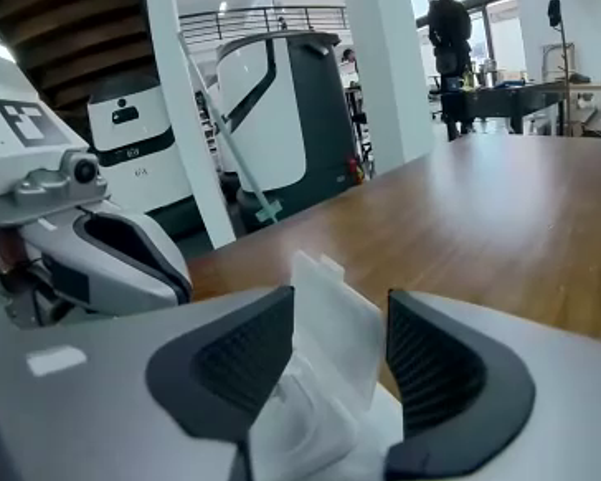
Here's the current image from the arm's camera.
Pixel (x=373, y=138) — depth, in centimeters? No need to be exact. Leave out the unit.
109
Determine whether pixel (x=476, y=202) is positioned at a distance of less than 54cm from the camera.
yes
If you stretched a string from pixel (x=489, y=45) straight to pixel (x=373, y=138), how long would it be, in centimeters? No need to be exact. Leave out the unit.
599
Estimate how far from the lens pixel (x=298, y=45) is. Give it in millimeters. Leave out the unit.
1005
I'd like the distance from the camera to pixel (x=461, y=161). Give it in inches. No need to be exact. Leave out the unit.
19
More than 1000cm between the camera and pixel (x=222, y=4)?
no
